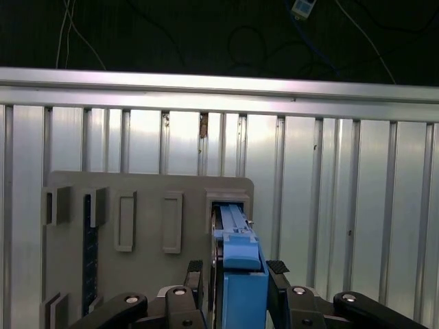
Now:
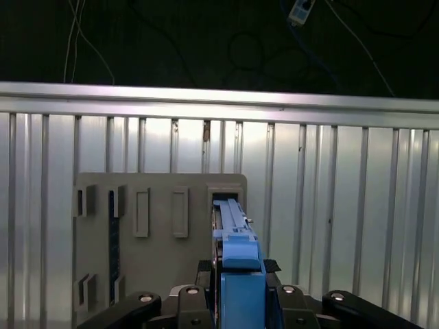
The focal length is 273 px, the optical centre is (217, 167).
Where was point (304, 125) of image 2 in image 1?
[320, 118]
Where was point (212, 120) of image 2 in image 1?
[210, 112]
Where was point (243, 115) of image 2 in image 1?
[248, 106]
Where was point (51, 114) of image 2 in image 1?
[15, 104]
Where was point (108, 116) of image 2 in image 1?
[84, 107]
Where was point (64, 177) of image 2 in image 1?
[32, 180]
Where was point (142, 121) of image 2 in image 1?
[126, 114]
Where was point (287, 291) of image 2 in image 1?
on the gripper
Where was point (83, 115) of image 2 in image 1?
[54, 106]
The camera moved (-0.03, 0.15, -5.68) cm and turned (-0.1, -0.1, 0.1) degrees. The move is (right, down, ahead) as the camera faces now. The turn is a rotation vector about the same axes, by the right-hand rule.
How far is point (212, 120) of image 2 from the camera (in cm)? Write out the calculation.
Match in image 1: (210, 112)
Lens distortion: small
With the camera's turn undone = (210, 112) rotated by (0.1, 0.1, -0.1) degrees = (210, 112)
Disparity in y = 112 − 120 = -8 px, too small to triangulate
Estimated depth ≈ 33.8 cm
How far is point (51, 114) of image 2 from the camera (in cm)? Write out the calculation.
Match in image 1: (15, 104)
Lens distortion: small
With the camera's turn undone = (15, 104) rotated by (0.1, 0.1, -0.1) degrees = (16, 104)
Disparity in x = 16 − 51 = -35 px
Pixels from centre = 16 − 217 = -201 px
Depth = (focal length × move right − pixels from centre × move ahead) ÷ disparity = (273 × (-0.03) − (-201) × (-5.68)) ÷ (-35) = (-8.19 − 1141.68) ÷ (-35) = -1149.87 ÷ (-35) = 32.9 cm
